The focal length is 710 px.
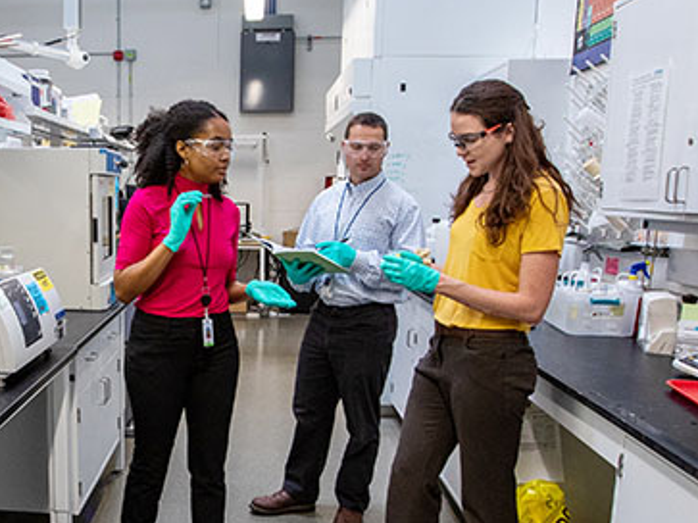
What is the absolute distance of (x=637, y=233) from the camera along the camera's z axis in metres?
3.13

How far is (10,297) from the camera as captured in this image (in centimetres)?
181

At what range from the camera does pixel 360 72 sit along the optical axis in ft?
13.5

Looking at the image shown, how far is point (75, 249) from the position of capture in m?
2.72

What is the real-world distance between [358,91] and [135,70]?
4.10 meters

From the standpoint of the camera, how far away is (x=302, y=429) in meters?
2.82

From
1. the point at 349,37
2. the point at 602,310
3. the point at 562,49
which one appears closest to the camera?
the point at 602,310

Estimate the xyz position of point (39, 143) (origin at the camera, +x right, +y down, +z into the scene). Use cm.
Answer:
(-193, -75, 420)

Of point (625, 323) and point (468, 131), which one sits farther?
point (625, 323)

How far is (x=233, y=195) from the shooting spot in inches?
297

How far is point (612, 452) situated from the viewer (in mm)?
1838

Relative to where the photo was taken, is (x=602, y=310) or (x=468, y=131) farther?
(x=602, y=310)

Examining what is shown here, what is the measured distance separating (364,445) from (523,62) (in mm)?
2054

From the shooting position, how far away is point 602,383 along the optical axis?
2.04m

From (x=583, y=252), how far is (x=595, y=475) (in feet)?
3.59

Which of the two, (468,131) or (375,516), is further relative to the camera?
(375,516)

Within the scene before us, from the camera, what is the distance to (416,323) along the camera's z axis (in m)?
3.62

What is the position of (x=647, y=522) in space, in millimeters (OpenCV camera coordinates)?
(615, 564, 1688)

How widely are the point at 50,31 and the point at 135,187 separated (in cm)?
625

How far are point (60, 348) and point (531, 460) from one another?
1680mm

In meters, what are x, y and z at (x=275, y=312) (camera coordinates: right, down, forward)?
(-0.78, 0.53, 7.38)

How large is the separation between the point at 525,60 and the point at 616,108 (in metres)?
1.16

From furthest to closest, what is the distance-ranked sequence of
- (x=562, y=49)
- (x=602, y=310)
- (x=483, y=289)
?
(x=562, y=49) > (x=602, y=310) > (x=483, y=289)
